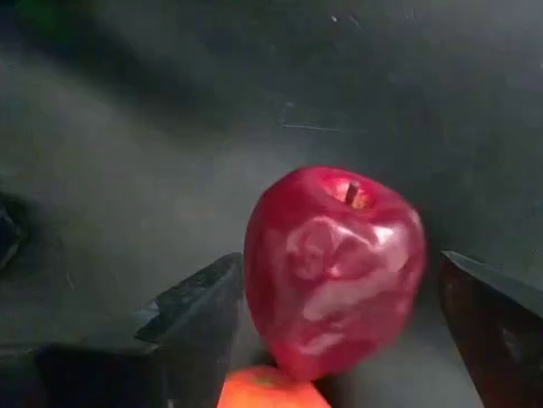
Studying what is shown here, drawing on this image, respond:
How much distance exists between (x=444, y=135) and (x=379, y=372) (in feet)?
0.43

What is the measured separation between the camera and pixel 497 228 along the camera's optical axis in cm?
17.7

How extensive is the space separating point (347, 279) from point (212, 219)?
11.6 centimetres

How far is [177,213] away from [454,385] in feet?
0.60

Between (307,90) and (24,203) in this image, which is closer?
(307,90)

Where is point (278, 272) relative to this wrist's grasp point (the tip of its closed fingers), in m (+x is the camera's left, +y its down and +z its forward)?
(0.019, 0.006, 0.027)

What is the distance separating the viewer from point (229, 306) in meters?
0.09

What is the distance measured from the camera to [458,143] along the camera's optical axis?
0.18 m

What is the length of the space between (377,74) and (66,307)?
245mm

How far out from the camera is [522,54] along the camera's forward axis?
0.18 metres

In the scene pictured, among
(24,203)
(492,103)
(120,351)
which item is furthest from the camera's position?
(24,203)

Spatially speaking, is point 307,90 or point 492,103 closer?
point 492,103

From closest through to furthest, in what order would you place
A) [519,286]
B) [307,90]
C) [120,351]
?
[120,351] < [519,286] < [307,90]

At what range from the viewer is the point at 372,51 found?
0.20m

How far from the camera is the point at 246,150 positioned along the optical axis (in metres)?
0.22

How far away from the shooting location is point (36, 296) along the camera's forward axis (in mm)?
261

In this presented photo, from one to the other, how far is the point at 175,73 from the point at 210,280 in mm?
189

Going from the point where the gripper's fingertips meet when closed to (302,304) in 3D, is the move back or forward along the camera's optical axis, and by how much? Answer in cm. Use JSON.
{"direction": "forward", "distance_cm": 2.6}

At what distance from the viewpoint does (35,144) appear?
0.27m

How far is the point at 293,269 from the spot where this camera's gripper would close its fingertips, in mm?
28

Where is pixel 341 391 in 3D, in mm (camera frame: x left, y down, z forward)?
(-38, 102, 196)

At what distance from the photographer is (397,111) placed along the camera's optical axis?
19.5cm

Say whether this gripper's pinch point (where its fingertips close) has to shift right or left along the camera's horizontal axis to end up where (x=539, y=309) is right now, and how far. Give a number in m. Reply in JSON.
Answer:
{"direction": "right", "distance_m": 0.030}

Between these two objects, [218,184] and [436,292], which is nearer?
[436,292]

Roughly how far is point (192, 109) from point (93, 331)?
15.5 centimetres

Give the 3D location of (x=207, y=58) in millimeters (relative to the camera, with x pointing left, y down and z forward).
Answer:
(39, -91, 233)

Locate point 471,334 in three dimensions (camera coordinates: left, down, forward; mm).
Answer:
(-49, 32, 84)
